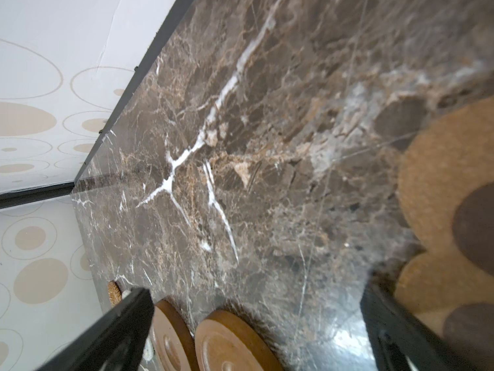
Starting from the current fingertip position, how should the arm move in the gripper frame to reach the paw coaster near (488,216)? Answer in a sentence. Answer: Reaching the paw coaster near (488,216) means the fingers travel 7.2 centimeters right, 4.6 centimeters up and 0.8 centimeters back.
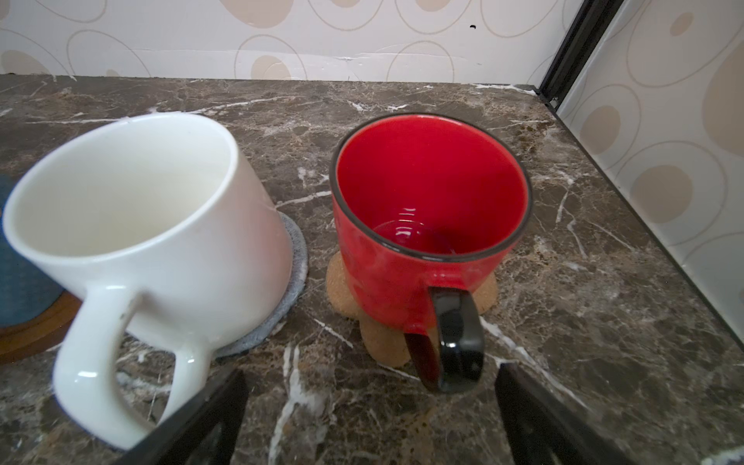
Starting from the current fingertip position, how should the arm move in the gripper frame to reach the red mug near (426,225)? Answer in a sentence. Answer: Reaching the red mug near (426,225) means the fingers travel 4.1 centimeters right, 0.7 centimeters up and 10.5 centimeters forward.
